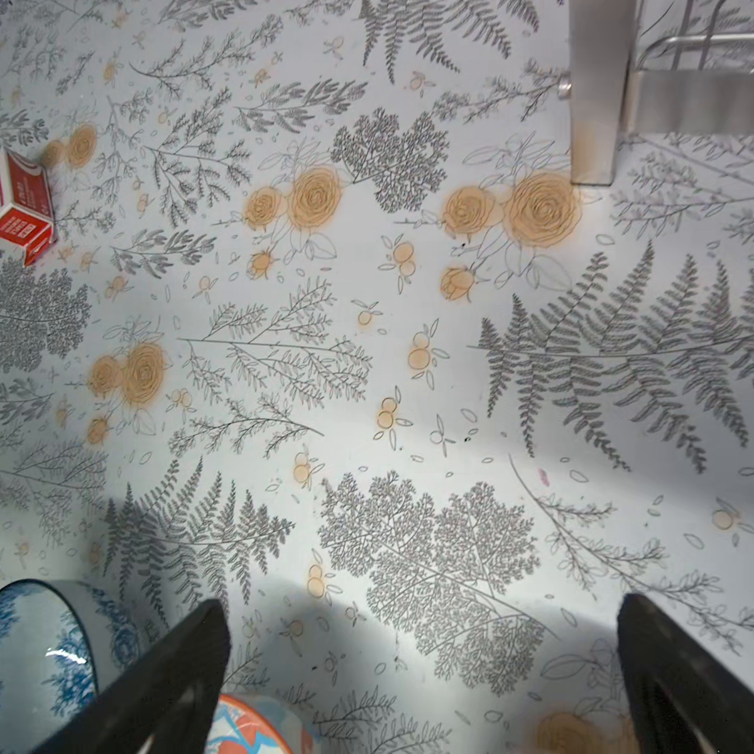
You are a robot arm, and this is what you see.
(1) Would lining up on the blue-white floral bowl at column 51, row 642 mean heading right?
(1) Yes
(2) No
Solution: 2
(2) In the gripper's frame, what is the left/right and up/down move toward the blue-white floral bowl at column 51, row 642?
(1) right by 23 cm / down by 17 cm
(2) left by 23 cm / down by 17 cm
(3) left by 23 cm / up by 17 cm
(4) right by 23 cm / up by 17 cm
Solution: 2
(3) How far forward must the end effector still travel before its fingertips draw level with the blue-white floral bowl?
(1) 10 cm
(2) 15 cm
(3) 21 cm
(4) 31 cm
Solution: 1
